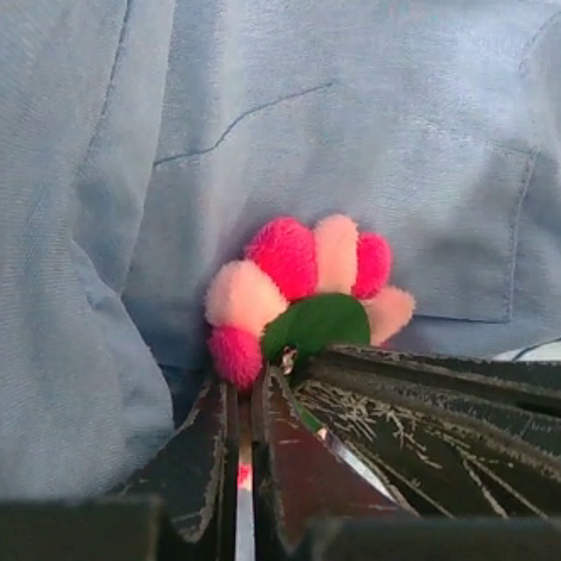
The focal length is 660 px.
[request] If the camera rolled a full turn around its lens axis, which side of the image would the garment seen at 4,114 be on, left or right?
[reply] left
[request] Suppose I mirror this picture across its horizontal axis. Would the garment seen at 4,114 then appear on the right or left?
[reply] left
